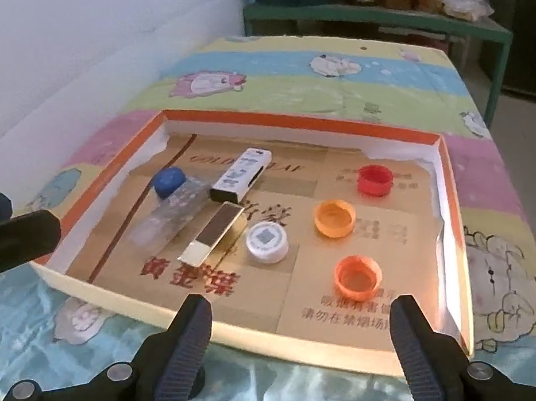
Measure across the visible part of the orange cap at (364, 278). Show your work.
Actual span ≈ 3.1 cm
Endpoints: (334, 278), (382, 278)
Span in the image = 382 - 334 = 48 px
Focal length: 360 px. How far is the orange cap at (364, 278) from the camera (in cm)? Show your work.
Depth = focal length * actual span / span in the image = 360 * 3.1 / 48 = 23.2 cm
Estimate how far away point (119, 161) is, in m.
0.30
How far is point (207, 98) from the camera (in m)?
0.45
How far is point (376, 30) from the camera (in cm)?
157.1
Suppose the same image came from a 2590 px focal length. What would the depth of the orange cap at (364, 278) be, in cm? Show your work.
Depth = focal length * actual span / span in the image = 2590 * 3.1 / 48 = 167.3 cm
